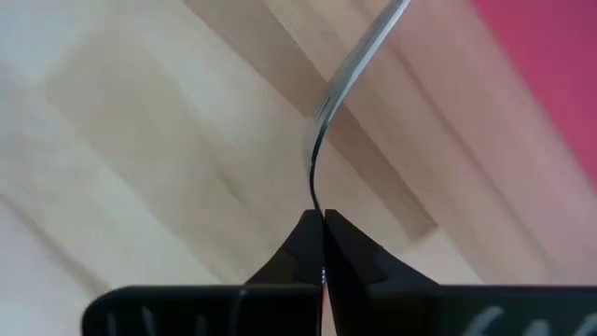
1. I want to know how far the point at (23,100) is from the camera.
12.2 centimetres
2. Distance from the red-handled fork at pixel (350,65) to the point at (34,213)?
14.9 centimetres
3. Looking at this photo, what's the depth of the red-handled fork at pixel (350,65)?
11.4 centimetres
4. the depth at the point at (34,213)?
13.2 centimetres
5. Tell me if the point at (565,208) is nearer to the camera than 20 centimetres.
Yes
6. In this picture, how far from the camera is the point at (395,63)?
11.3 centimetres
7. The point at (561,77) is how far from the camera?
11.1 centimetres
